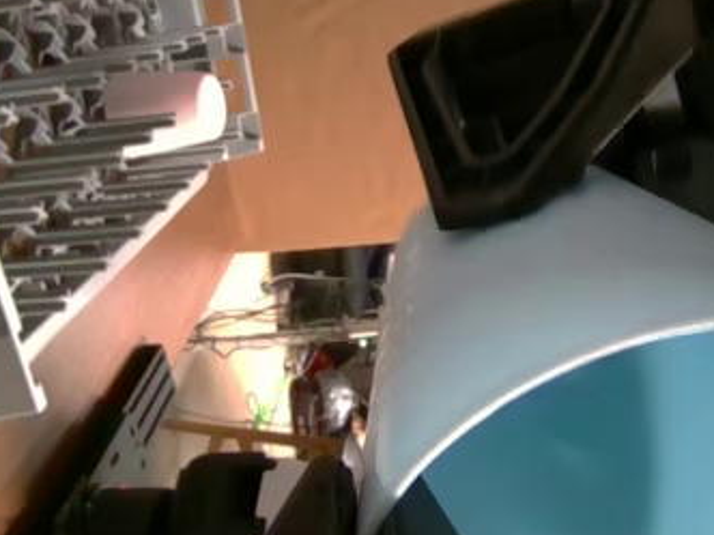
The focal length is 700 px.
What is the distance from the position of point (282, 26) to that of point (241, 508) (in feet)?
2.074

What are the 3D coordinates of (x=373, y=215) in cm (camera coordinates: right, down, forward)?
(2.3, -7.4, 99.0)

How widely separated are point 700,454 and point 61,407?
0.515 m

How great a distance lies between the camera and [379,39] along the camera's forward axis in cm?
89.0

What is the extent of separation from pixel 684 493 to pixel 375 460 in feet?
0.209

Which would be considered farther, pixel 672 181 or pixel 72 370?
pixel 72 370

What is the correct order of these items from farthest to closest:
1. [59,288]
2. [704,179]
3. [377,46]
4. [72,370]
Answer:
[377,46], [72,370], [59,288], [704,179]

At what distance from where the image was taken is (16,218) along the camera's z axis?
41.7cm

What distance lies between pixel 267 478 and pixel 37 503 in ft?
0.565

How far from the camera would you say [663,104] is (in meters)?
0.173

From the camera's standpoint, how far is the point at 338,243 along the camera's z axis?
3.329ft

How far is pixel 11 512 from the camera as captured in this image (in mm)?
472

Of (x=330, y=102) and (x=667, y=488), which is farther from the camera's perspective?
(x=330, y=102)

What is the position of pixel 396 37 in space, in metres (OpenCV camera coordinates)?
(0.051, -0.294, 0.882)

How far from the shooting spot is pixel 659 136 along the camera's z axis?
6.80 inches

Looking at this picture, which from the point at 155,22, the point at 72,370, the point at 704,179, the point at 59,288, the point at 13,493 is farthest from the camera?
the point at 155,22

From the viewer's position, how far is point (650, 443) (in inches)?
4.71

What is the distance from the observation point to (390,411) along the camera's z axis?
3.22 inches

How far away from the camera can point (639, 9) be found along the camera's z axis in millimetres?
130

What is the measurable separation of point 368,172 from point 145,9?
15.35 inches

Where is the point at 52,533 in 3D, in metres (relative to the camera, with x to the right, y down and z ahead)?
(-0.208, 0.182, 0.481)

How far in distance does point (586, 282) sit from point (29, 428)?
501 millimetres

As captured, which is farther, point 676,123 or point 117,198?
point 117,198
